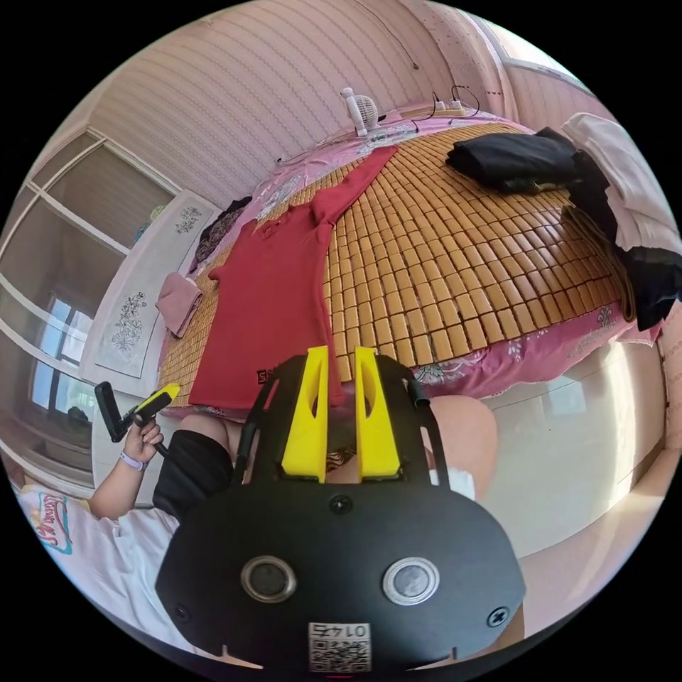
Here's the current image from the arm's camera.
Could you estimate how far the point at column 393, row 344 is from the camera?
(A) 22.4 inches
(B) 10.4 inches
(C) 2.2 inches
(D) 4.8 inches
(B)
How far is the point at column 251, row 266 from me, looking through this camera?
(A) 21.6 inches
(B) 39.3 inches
(A)
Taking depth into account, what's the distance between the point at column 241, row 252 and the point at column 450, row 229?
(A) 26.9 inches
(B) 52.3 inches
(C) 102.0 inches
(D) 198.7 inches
(A)
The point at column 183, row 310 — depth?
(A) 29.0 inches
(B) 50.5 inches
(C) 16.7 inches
(A)
